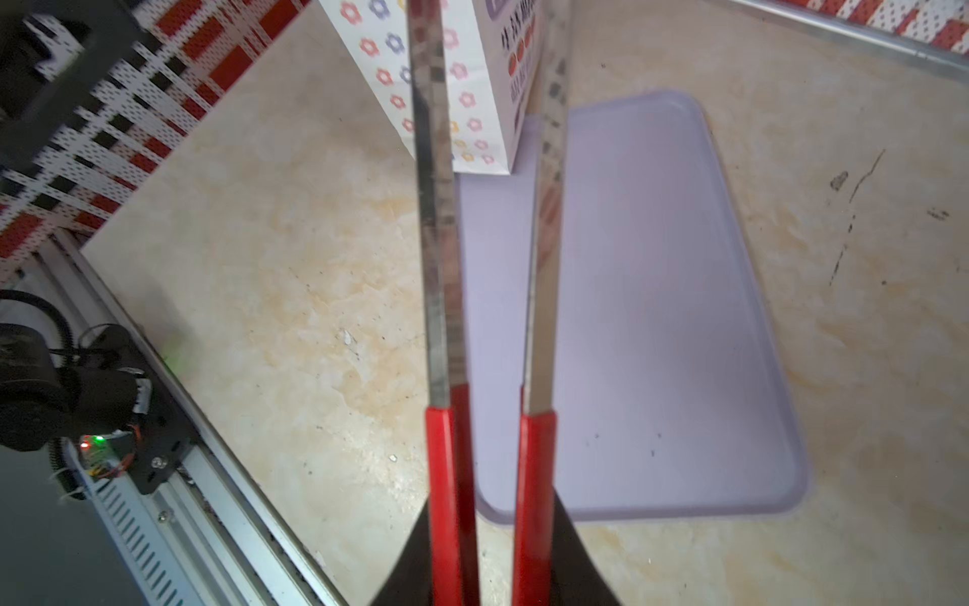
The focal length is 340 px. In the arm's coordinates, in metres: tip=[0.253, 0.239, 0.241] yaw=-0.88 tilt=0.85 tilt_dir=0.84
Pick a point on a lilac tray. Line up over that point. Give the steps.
Lilac tray: pixel (681, 436)
Where the gripper would land: (532, 453)
Gap right in the image ~ 0.125 m
Gap up in the image ~ 0.013 m
Image right, in the arm's axes = (cos(yaw), sin(yaw)) = (cos(-0.88), sin(-0.88)) = (0.637, -0.771)
Image up, in the arm's axes = (-sin(yaw), cos(yaw)) = (0.771, 0.637)
Move = gap right * image right + gap up * image up = 0.125 * (0.637, -0.771) + 0.013 * (0.771, 0.637) = (0.090, -0.088) m
Goal = tip + move = (0.253, 0.239) + (0.090, -0.088) = (0.343, 0.151) m
Length of the move = sqrt(0.090**2 + (-0.088)**2) = 0.126 m
Lined up already (within 0.02 m)? 0.126 >= 0.02, so no
